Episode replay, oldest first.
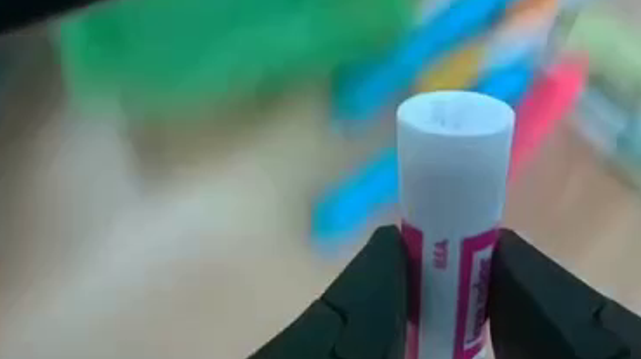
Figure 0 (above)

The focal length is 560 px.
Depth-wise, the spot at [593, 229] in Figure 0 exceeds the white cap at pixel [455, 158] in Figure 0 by 177 millimetres.
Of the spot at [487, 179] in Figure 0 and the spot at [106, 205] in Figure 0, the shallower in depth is the spot at [487, 179] in Figure 0.
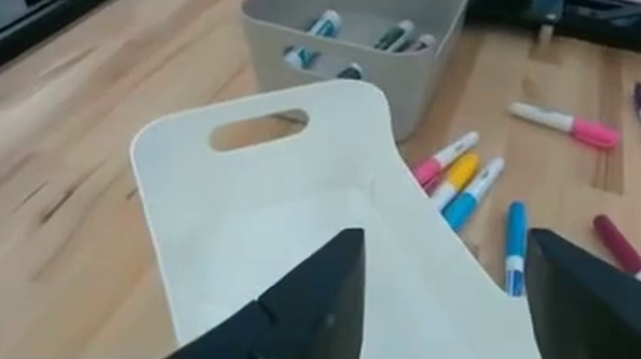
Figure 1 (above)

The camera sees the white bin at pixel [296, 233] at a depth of 351 millimetres.
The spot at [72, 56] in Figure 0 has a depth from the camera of 233 millimetres.
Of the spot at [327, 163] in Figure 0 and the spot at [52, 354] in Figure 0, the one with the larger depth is the spot at [327, 163] in Figure 0.
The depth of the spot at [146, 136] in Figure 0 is 241 millimetres.
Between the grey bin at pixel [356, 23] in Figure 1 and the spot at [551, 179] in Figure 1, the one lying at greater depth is the grey bin at pixel [356, 23] in Figure 1.
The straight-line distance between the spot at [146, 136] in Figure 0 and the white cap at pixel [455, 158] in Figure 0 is 183 millimetres.
